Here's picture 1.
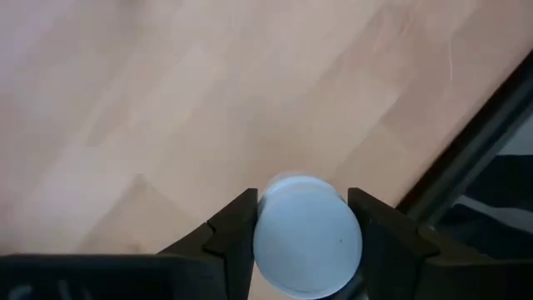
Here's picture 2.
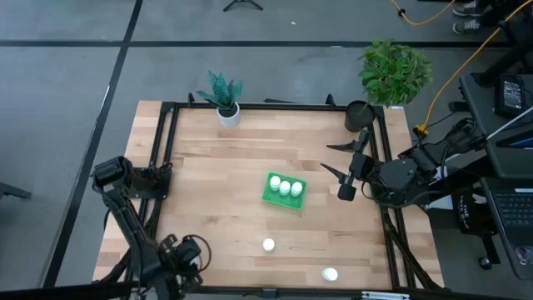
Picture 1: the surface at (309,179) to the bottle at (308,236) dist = 20 millimeters
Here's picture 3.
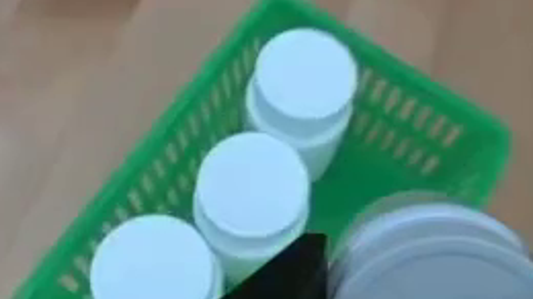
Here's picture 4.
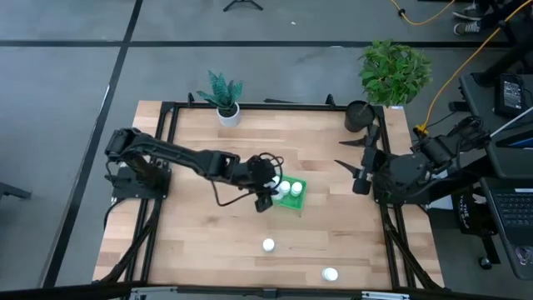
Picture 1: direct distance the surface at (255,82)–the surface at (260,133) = 32 millimeters
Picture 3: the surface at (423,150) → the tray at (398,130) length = 14 millimeters
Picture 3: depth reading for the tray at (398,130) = 273 millimeters
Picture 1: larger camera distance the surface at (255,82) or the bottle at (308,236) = The surface at (255,82)
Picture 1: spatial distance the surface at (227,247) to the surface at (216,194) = 116 millimeters
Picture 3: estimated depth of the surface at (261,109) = 231 millimeters
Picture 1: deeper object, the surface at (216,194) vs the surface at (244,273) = The surface at (216,194)
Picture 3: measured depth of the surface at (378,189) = 294 millimeters
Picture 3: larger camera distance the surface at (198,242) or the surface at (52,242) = The surface at (52,242)
